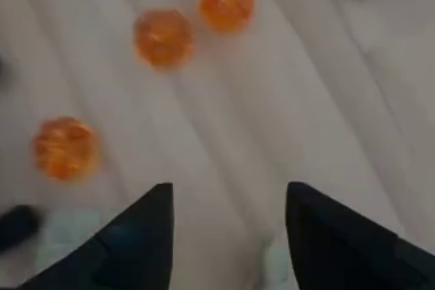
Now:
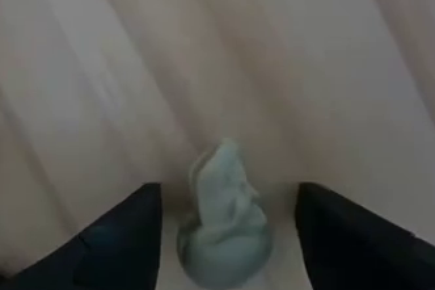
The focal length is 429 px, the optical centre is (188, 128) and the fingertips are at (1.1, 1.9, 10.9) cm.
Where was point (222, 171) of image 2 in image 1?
[278, 255]
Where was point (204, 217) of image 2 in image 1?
[270, 283]
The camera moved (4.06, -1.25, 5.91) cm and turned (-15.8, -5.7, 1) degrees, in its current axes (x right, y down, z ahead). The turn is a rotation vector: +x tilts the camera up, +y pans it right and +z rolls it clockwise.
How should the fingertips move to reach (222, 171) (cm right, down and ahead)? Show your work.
Match in image 1: (278, 255)
Lens distortion: small
With the camera's turn undone = (278, 255) rotated by (15.8, 5.7, -1) degrees = (320, 133)
Disparity in x = 320 - 222 = 98 px
Pixels from centre = 320 - 188 = 132 px
Depth = (focal length · move right - pixels from centre · move ahead) / disparity = (429 · 4.06 - 132 · 5.91) / 98 = (1741.74 - 780.12) / 98 = 961.62 / 98 = 9.8 cm
Right of the camera = (x - centre x) · depth / focal length = (222 - 188) · 9.8 / 429 = 0.8 cm
Down from the camera = (y - centre y) · depth / focal length = (171 - 128) · 9.8 / 429 = 1.0 cm
Offset = (right, down, depth) - fingertips = (0.8, 1.0, 9.8) - (1.1, 1.9, 10.9) = (-0.3, -0.9, -1.1) cm
If I closed now, would that point be between the fingertips? maybe
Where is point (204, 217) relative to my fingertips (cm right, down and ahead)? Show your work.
Match in image 1: (270, 283)
Lens distortion: small
With the camera's turn undone = (270, 283) rotated by (15.8, 5.7, -1) degrees = (311, 159)
Disparity in x = 311 - 204 = 107 px
Pixels from centre = 311 - 188 = 123 px
Depth = (focal length · move right - pixels from centre · move ahead) / disparity = (429 · 4.06 - 123 · 5.91) / 107 = (1741.74 - 726.93) / 107 = 1014.81 / 107 = 9.5 cm
Right of the camera = (x - centre x) · depth / focal length = (204 - 188) · 9.5 / 429 = 0.4 cm
Down from the camera = (y - centre y) · depth / focal length = (217 - 128) · 9.5 / 429 = 2.0 cm
Offset = (right, down, depth) - fingertips = (0.4, 2.0, 9.5) - (1.1, 1.9, 10.9) = (-0.7, 0.1, -1.4) cm
If I closed now, would that point be between the fingertips? yes
